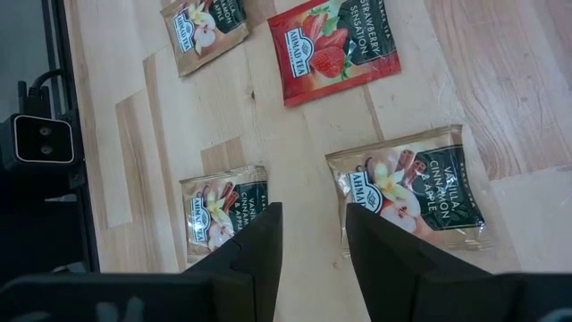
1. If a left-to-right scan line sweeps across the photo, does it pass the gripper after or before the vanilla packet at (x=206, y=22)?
after
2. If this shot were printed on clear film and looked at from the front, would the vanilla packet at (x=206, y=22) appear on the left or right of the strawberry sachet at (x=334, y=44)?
left
